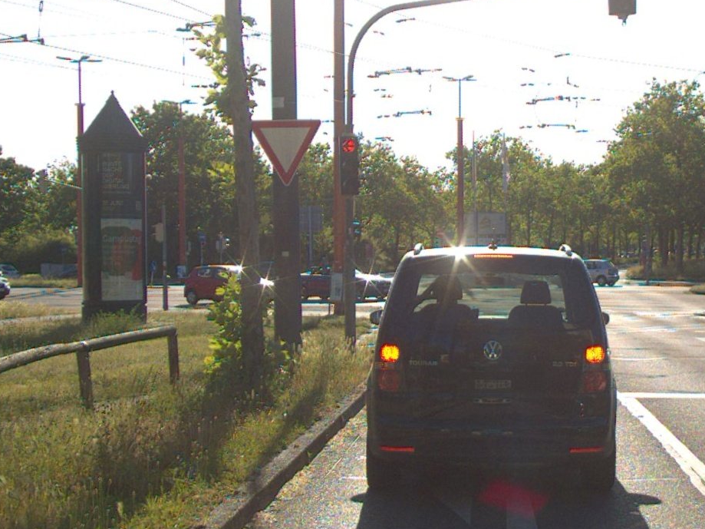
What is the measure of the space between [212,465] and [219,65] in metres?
5.24

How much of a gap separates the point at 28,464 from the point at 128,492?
23.0 inches

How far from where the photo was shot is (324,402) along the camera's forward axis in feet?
40.0

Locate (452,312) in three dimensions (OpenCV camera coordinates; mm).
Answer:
(788, 356, 9695)

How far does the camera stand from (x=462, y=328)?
9.65 meters

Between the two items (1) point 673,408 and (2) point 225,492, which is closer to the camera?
(2) point 225,492

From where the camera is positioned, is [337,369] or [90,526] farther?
[337,369]

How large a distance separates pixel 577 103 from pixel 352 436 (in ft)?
86.2

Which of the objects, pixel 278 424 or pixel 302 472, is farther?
pixel 278 424

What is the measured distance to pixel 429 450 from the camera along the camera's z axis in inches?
315

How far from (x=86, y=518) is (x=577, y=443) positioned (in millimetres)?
3029

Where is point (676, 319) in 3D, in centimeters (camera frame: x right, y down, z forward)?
(929, 152, 3488)

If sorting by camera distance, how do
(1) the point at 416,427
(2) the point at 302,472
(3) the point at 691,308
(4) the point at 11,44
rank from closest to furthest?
(1) the point at 416,427
(2) the point at 302,472
(4) the point at 11,44
(3) the point at 691,308

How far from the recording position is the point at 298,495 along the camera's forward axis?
837cm

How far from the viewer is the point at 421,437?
8.02 m

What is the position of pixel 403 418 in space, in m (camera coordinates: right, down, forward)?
(0.33, 0.94, 7.92)

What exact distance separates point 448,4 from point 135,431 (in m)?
10.3

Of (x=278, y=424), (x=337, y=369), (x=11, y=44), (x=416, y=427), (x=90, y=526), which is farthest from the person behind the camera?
(x=11, y=44)

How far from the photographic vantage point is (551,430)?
7.82m

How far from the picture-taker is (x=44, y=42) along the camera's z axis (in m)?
22.7

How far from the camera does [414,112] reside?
32916 millimetres

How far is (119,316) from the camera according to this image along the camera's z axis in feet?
89.2

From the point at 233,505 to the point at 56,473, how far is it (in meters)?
1.07
